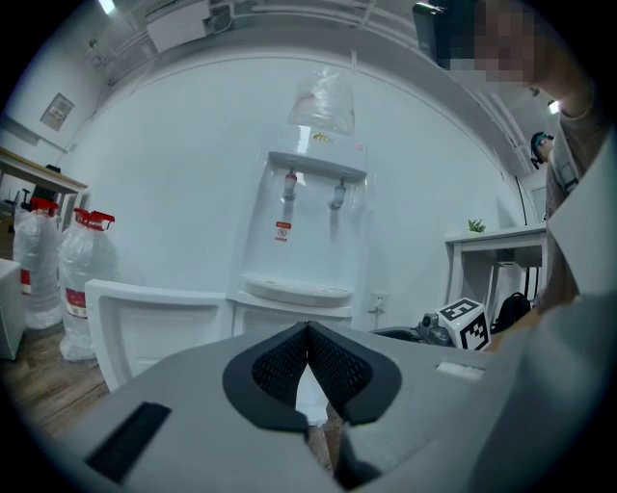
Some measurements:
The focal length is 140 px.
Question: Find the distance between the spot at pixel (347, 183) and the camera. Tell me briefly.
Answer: Seen from the camera, the spot at pixel (347, 183) lies at a depth of 35.3 centimetres.

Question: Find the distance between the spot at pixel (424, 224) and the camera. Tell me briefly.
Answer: Seen from the camera, the spot at pixel (424, 224) lies at a depth of 67.2 centimetres.

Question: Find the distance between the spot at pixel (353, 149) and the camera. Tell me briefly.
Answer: Seen from the camera, the spot at pixel (353, 149) lies at a depth of 32.7 centimetres.

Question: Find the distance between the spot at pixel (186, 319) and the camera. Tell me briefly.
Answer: Seen from the camera, the spot at pixel (186, 319) lies at a depth of 23.9 centimetres.

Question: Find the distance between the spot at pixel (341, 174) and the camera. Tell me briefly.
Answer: Seen from the camera, the spot at pixel (341, 174) lies at a depth of 33.8 centimetres.

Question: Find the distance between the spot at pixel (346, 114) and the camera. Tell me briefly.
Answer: Seen from the camera, the spot at pixel (346, 114) lies at a depth of 41.9 centimetres.

